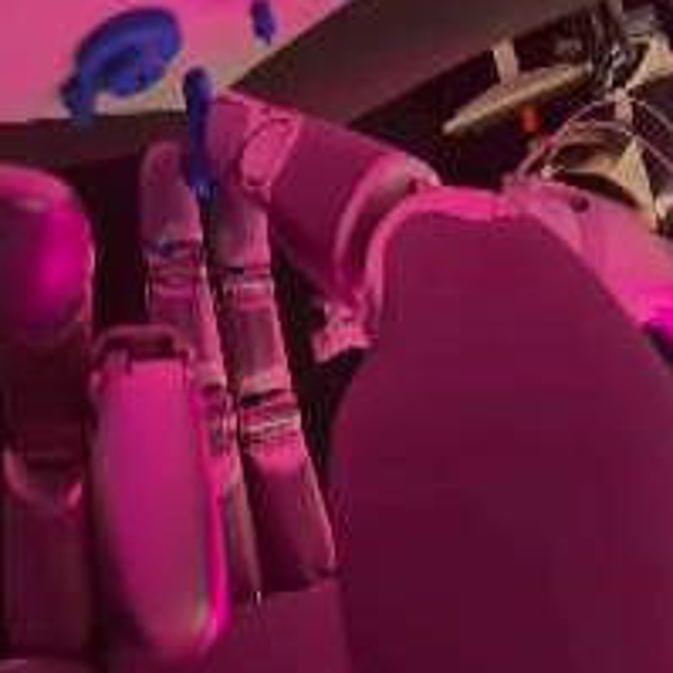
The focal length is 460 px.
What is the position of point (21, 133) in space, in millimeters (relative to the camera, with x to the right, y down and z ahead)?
(-210, -107, 250)

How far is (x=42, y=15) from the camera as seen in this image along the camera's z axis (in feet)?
0.518

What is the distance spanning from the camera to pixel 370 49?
44.9 cm

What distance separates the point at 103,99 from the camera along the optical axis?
0.272 metres

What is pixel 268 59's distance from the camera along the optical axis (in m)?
0.354

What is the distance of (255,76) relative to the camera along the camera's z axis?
0.375m

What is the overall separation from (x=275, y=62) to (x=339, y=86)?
188 millimetres

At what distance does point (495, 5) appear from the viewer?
0.445m

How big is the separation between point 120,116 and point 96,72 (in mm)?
116

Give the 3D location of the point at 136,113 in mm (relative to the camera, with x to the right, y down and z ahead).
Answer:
(-160, -143, 328)

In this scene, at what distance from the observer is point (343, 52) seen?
425 mm

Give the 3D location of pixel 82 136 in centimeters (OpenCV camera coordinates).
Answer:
(-20.3, -12.7, 31.8)

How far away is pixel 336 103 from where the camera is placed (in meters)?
0.608

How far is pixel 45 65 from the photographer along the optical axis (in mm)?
195
